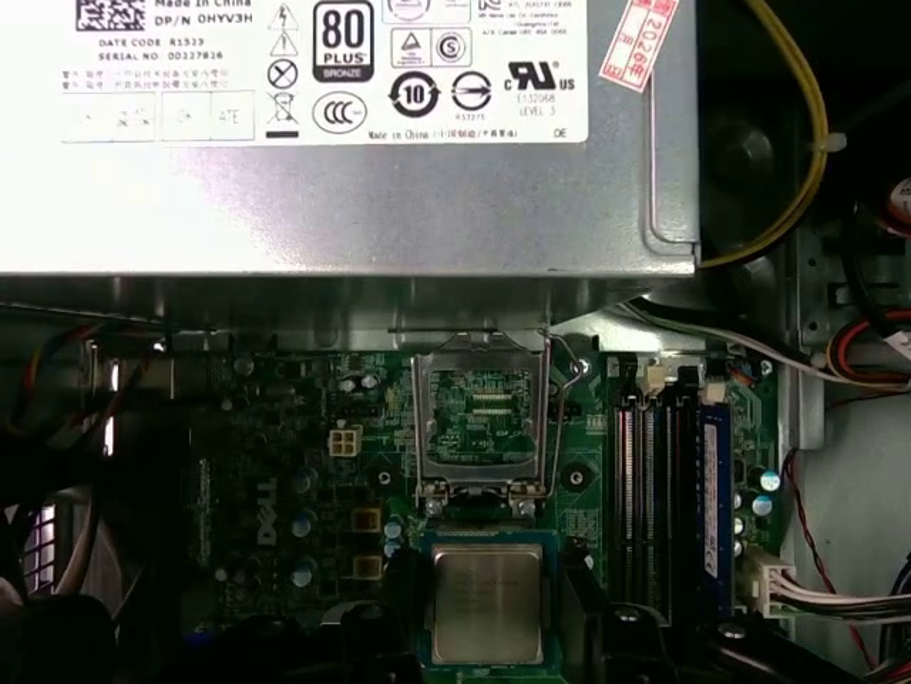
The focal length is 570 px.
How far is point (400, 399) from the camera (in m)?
0.222
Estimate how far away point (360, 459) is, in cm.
22.1
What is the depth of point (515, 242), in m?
0.081
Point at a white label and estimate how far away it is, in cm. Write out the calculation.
Location: (160, 71)
Endpoints: (60, 73), (585, 73)
Size in the image = 585 - 60 = 525 px
Physical size ~ 7.6 cm
Distance = focal length * physical size / size in the image = 570 * 7.6 / 525 = 8.3 cm
